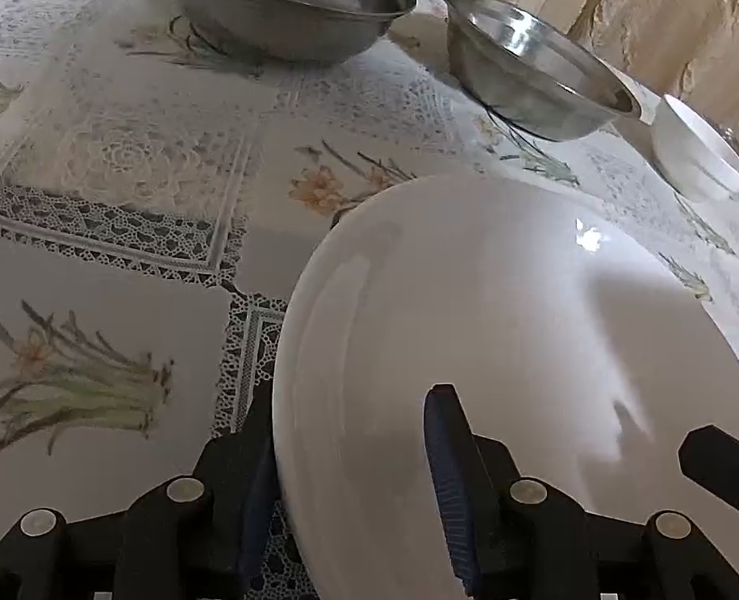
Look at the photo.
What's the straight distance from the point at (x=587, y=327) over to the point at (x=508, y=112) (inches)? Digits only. 6.6
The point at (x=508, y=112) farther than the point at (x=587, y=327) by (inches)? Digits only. 4.2
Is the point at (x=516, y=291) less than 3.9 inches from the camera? no
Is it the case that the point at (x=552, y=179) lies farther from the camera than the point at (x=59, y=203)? yes
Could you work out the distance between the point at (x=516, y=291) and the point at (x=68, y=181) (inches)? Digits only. 6.5
